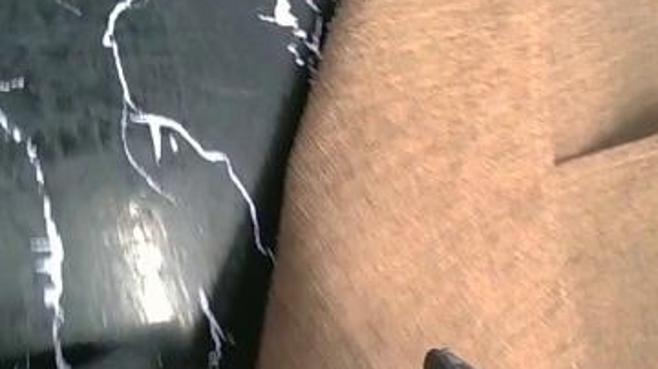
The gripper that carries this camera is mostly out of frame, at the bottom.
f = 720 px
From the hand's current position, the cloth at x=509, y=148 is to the right.
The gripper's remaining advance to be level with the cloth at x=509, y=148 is 3.9 inches.
